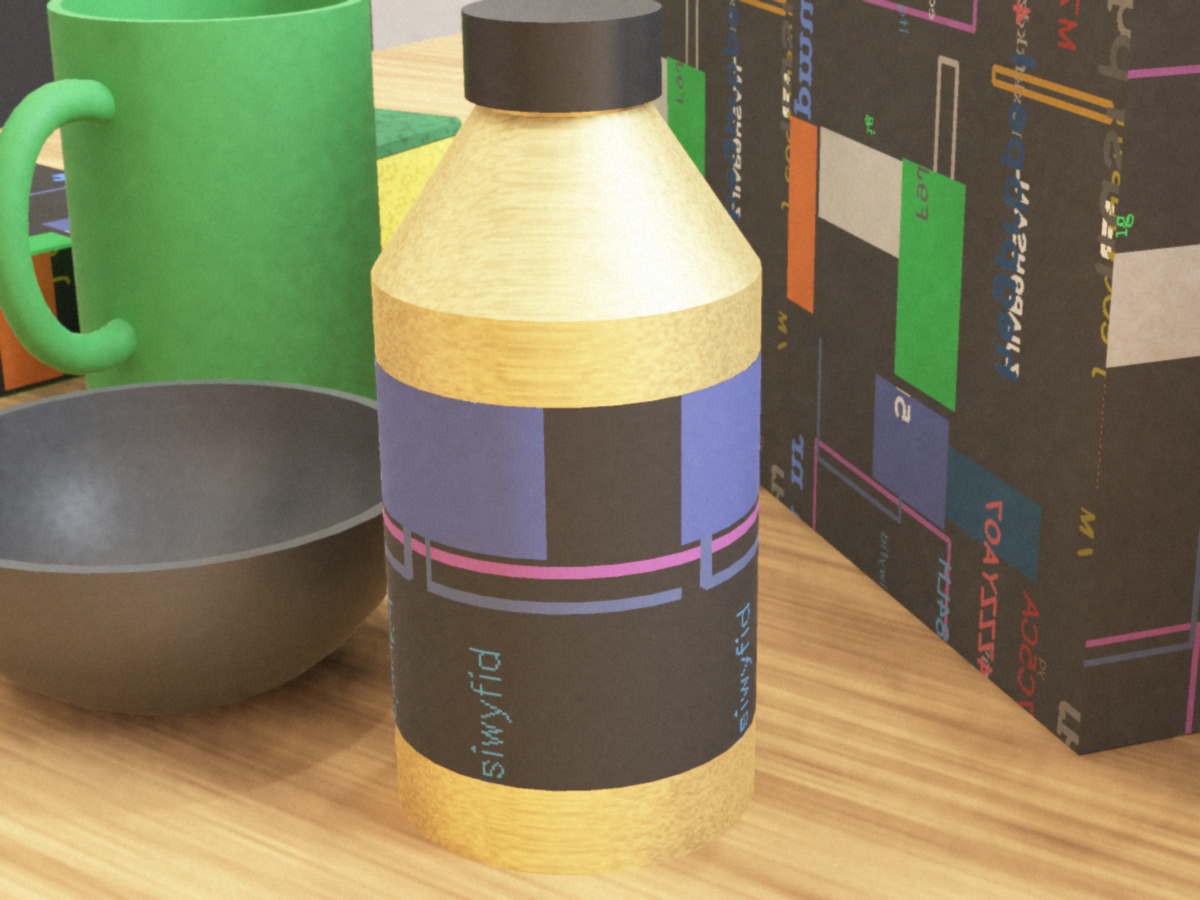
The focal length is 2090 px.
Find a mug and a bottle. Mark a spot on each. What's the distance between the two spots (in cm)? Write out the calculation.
Mug: at (204, 192), depth ≈ 49.7 cm
Bottle: at (570, 462), depth ≈ 30.4 cm
Offset across the image ≈ 11.0 cm
Depth offset = 49.7 − 30.4 = 19.3 cm
Straight-line distance = √(offset across the image² + depth offset²) = √(11.0² + 19.3²) = 22.2 cm
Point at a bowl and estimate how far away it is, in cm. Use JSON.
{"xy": [184, 505], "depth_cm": 43.3}
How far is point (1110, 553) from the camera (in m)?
0.349
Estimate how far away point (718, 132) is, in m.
0.482
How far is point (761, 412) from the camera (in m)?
0.479
